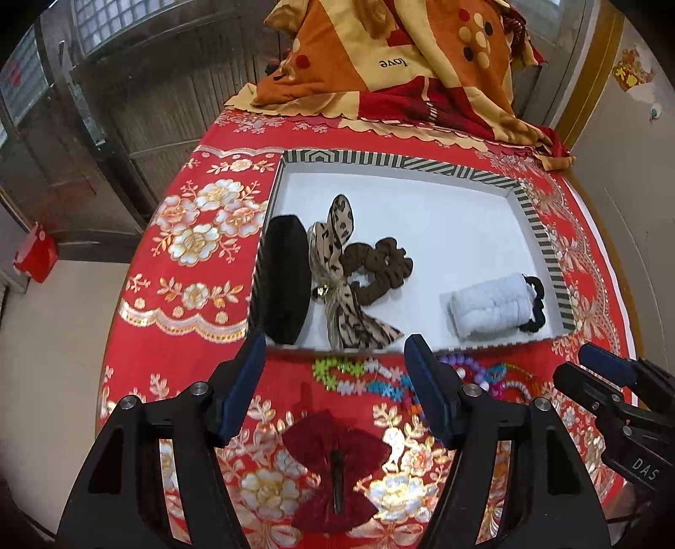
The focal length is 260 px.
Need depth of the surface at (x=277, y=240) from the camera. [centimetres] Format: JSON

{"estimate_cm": 20.7}

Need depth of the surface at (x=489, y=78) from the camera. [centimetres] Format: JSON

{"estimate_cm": 36.2}

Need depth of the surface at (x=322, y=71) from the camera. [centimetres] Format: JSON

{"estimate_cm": 37.8}

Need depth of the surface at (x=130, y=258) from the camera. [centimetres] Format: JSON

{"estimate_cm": 116.7}

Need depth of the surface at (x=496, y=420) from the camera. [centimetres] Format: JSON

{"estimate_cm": 5.9}

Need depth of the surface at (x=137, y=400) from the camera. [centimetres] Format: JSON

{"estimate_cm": 6.2}

